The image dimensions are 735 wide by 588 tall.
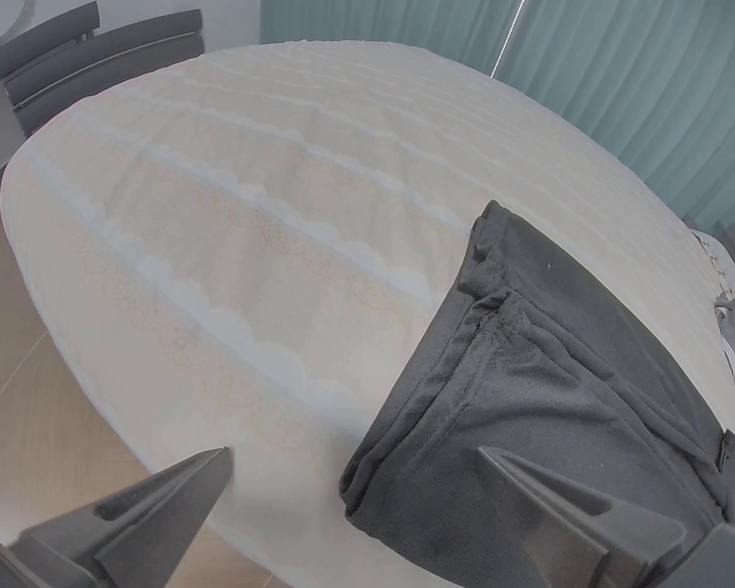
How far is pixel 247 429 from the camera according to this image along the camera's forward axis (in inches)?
3.49

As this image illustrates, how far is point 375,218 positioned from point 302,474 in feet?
0.481

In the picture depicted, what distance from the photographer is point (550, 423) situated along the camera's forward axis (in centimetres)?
11.0

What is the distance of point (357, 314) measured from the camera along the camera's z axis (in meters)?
0.126

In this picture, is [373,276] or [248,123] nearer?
[373,276]

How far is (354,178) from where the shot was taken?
190mm

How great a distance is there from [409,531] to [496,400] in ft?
0.217

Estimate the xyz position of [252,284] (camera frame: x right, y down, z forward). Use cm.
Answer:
(-5.6, -0.5, 12.3)

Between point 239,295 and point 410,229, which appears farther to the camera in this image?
point 410,229

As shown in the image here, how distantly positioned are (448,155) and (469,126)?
5.24 inches

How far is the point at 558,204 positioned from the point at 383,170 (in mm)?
210

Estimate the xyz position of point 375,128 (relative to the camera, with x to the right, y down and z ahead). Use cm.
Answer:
(1.0, -16.9, 25.1)

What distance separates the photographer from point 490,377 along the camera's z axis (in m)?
0.115

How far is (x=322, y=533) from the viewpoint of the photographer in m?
0.075

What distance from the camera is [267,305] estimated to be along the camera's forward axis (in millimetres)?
119

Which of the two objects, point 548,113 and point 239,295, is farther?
point 548,113

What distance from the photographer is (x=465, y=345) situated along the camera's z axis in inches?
4.86

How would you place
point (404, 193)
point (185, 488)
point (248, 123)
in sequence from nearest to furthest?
point (185, 488)
point (404, 193)
point (248, 123)

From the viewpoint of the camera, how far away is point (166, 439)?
80 mm

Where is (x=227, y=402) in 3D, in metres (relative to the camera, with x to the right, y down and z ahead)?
(-0.056, 0.042, 0.092)

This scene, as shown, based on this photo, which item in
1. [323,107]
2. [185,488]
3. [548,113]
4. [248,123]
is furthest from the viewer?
[548,113]

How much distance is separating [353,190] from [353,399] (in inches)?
5.47

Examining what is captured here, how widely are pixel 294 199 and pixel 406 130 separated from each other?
176mm
